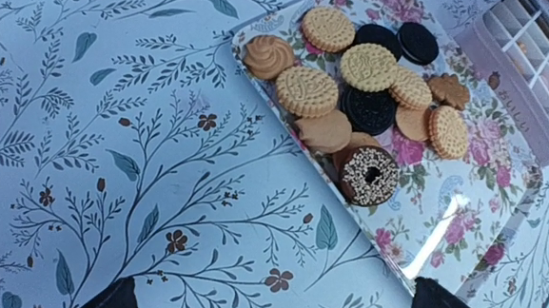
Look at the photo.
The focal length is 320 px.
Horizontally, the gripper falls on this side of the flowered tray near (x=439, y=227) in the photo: left
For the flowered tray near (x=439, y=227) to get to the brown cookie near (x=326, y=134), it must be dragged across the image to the left.
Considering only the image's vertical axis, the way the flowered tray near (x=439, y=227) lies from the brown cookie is down.
